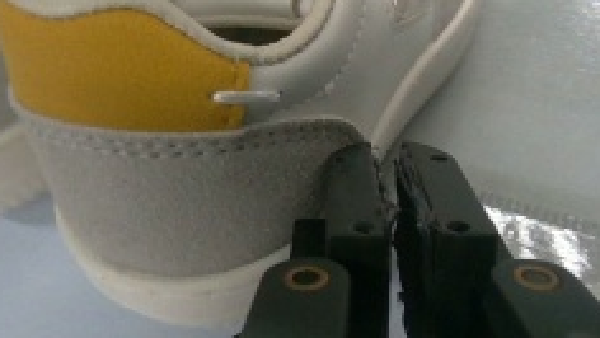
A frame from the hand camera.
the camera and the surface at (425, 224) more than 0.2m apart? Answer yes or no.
no
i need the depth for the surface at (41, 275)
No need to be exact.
It's about 0.15m away.
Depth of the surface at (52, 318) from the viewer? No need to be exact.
It's about 0.14m away.
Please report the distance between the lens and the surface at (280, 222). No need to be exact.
About 0.10m.
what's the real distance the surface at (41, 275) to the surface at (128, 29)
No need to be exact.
About 0.10m, straight-line.
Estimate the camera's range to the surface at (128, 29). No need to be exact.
About 0.07m from the camera.
